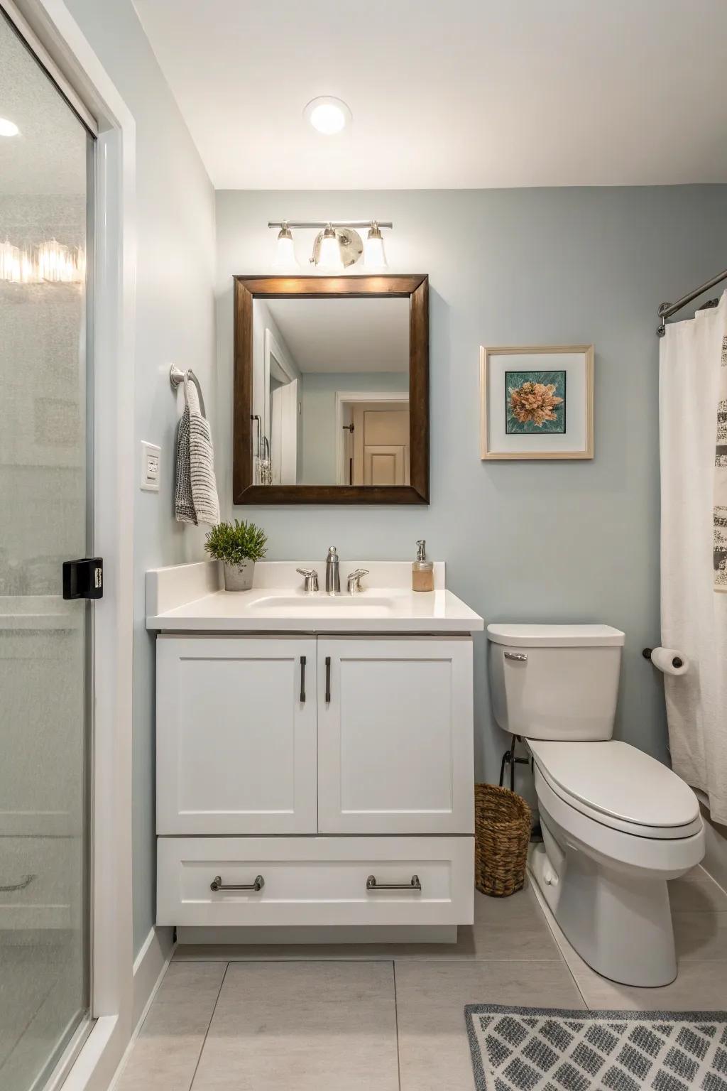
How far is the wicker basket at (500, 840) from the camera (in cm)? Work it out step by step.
Endpoints: (502, 786), (502, 897)
Actual size ≈ 32.8 cm
Size in the image = 897 − 786 = 111 px
Focal length ≈ 600 px
Depth = focal length × actual size / size in the image = 600 × 32.8 / 111 = 177.3 cm
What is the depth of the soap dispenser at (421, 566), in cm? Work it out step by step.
Endpoints: (422, 539), (422, 592)
Actual size ≈ 17.7 cm
Size in the image = 592 − 539 = 53 px
Depth = focal length × actual size / size in the image = 600 × 17.7 / 53 = 200.4 cm
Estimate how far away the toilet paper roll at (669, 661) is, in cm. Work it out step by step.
Endpoints: (651, 661), (689, 661)
Actual size ≈ 12.1 cm
Size in the image = 689 − 651 = 38 px
Depth = focal length × actual size / size in the image = 600 × 12.1 / 38 = 191.1 cm
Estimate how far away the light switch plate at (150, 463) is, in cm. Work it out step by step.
Endpoints: (150, 442), (150, 491)
Actual size ≈ 11.9 cm
Size in the image = 491 − 442 = 49 px
Depth = focal length × actual size / size in the image = 600 × 11.9 / 49 = 145.7 cm
